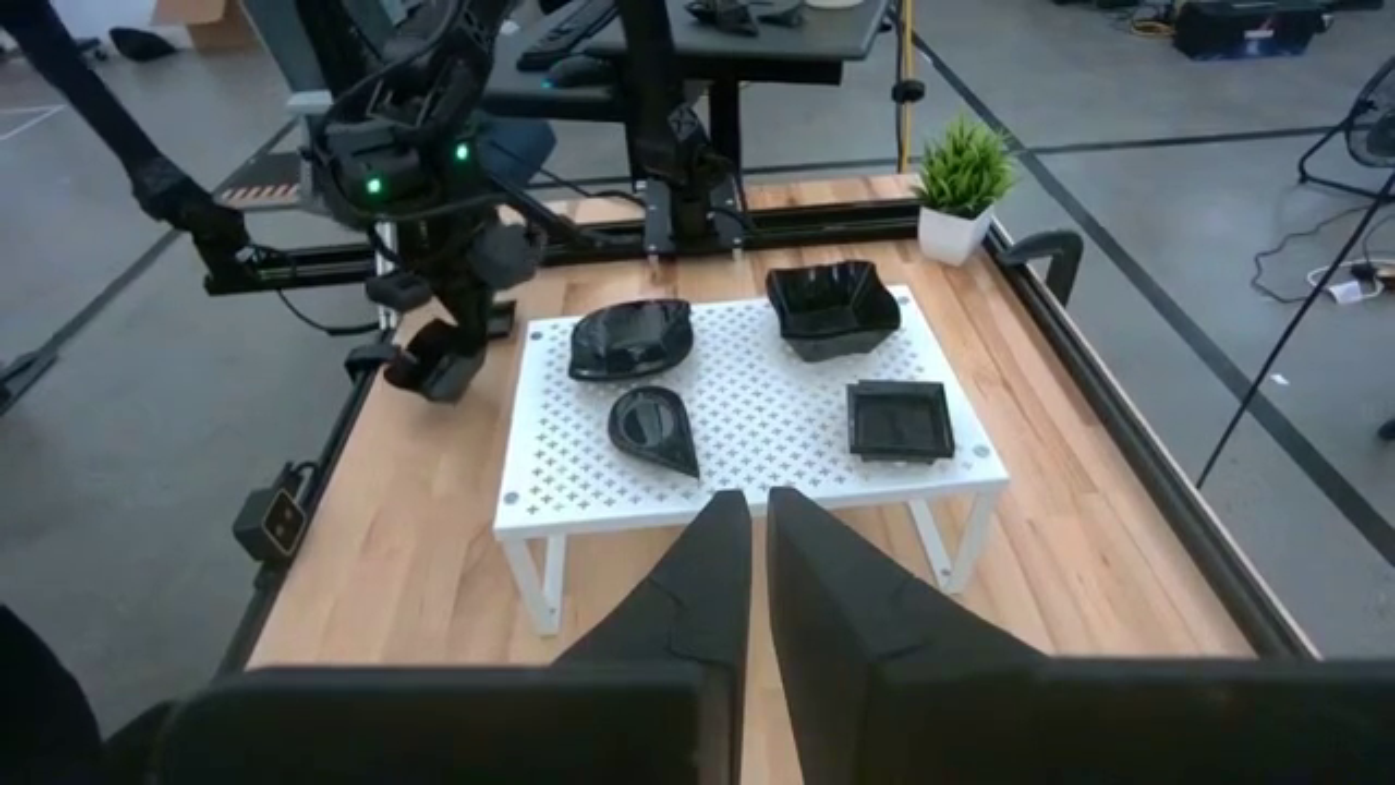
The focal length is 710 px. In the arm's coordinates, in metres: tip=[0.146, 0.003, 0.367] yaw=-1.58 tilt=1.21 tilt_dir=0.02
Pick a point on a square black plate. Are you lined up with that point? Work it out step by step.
Square black plate: at (899, 411)
Spot straight below the gripper: below the picture
Offset right in the picture ≈ 0.105 m
Offset up in the picture ≈ 0.268 m
Picture right, in the arm's axes = (cos(yaw), sin(yaw)) = (cos(-1.58), sin(-1.58)) = (-0.009, -1.000)
Picture up, in the arm's axes = (-sin(yaw), cos(yaw)) = (1.000, -0.009)
Move = offset right × picture right + offset up × picture up = 0.105 × (-0.009, -1.000) + 0.268 × (1.000, -0.009) = (0.267, -0.107) m
New position = tip + move = (0.146, 0.003) + (0.267, -0.107) = (0.413, -0.104) m
Distance to move = √(0.267² + (-0.107)²) = 0.288 m
Lined up (within 0.02 m)? 0.288 ≥ 0.02, so no
